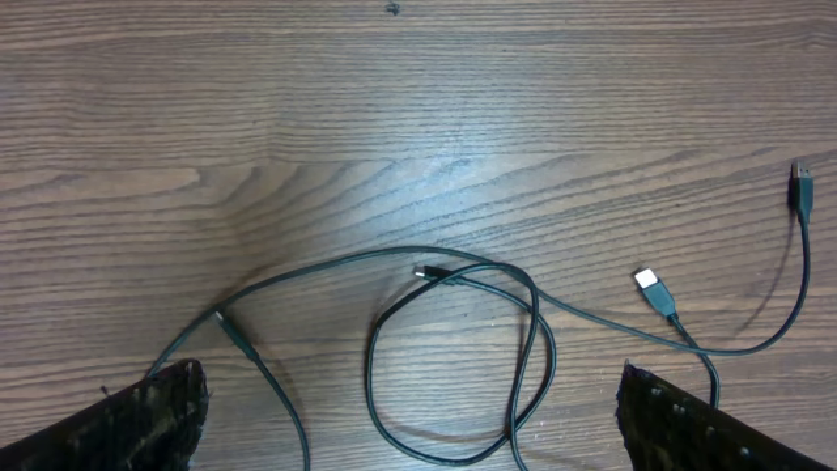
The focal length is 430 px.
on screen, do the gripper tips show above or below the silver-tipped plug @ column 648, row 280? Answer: The gripper tips appear below the silver-tipped plug @ column 648, row 280 in the shot.
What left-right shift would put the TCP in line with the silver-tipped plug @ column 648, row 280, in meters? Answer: Around 0.179 m right.
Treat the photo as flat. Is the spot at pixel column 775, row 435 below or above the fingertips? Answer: The spot at pixel column 775, row 435 appears below the fingertips in the photo.
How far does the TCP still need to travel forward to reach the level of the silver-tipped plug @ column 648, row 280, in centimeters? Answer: 21.1 cm ahead.
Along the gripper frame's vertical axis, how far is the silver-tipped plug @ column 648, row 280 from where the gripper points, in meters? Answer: Shift 0.105 m down.
